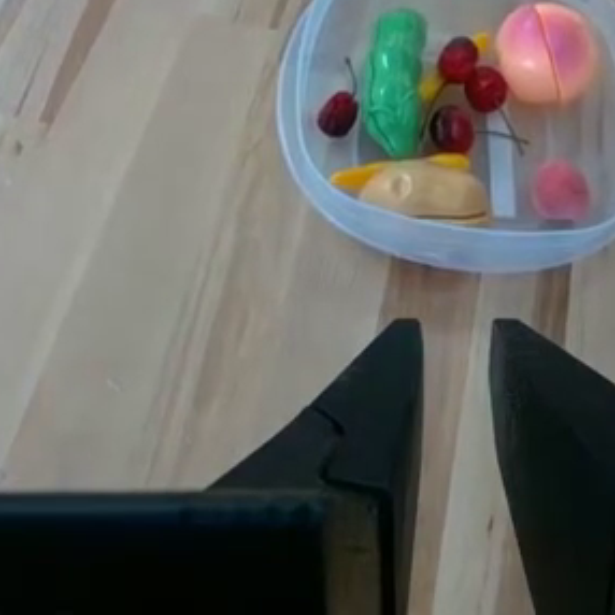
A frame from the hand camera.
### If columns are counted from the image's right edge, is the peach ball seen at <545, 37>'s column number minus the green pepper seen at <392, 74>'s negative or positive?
negative

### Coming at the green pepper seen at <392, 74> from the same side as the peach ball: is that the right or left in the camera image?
right

